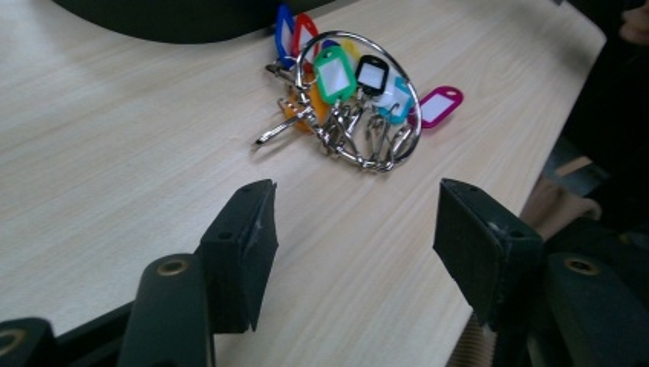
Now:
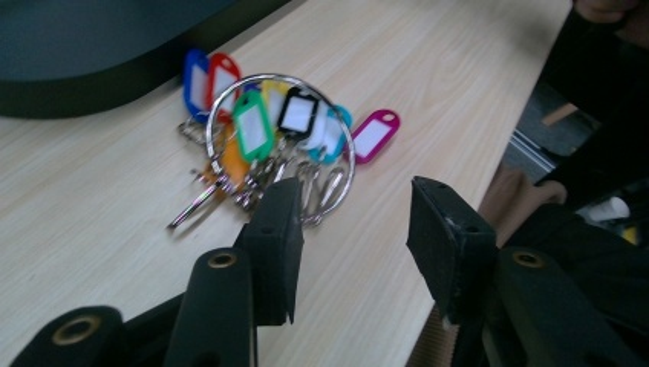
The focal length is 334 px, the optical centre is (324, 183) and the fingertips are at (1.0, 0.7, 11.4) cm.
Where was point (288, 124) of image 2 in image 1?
[363, 81]
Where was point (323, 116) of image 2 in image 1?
[392, 83]
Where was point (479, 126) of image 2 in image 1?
[529, 121]
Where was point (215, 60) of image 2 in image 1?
[300, 20]
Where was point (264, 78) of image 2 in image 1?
[347, 37]
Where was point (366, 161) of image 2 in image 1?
[431, 126]
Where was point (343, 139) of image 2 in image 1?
[411, 104]
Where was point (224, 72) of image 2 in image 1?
[307, 32]
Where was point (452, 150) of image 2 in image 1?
[505, 136]
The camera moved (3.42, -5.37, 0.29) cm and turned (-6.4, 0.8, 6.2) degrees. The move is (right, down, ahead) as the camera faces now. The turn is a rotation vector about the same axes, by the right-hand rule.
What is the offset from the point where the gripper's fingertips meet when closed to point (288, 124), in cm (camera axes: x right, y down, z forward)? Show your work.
Same point in image 1: (363, 81)
Lens distortion: small
With the camera's turn undone = (363, 81) rotated by (6.4, -0.8, -6.2) degrees = (346, 35)
Parallax in y = 35 − 124 = -89 px
Pixels from centre = 35 − 183 = -148 px
Depth = (focal length × move down − pixels from centre × move ahead) / parallax = (334 × (-5.37) − (-148) × 0.29) / (-89) = (-1793.58 − (-42.92)) / (-89) = -1750.66 / (-89) = 19.7 cm
Right of the camera = (x − centre x) × depth / focal length = (288 − 324) × 19.7 / 334 = -2.1 cm
Down from the camera = (y − centre y) × depth / focal length = (124 − 183) × 19.7 / 334 = -3.5 cm
From the fingertips = (right, down, depth) − fingertips = (-2.1, -3.5, 19.7) − (1.0, 0.7, 11.4) = (-3.1, -4.2, 8.3) cm
Between the fingers? no
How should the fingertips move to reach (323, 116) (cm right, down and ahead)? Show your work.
Same point in image 1: (392, 83)
Lens distortion: small
With the camera's turn undone = (392, 83) rotated by (6.4, -0.8, -6.2) degrees = (376, 34)
Parallax in y = 34 − 116 = -82 px
Pixels from centre = 34 − 183 = -149 px
Depth = (focal length × move down − pixels from centre × move ahead) / parallax = (334 × (-5.37) − (-149) × 0.29) / (-82) = (-1793.58 − (-43.21)) / (-82) = -1750.37 / (-82) = 21.3 cm
Right of the camera = (x − centre x) × depth / focal length = (323 − 324) × 21.3 / 334 = -0.1 cm
Down from the camera = (y − centre y) × depth / focal length = (116 − 183) × 21.3 / 334 = -4.3 cm
From the fingertips = (right, down, depth) − fingertips = (-0.1, -4.3, 21.3) − (1.0, 0.7, 11.4) = (-1.1, -5.0, 9.9) cm
Between the fingers? no
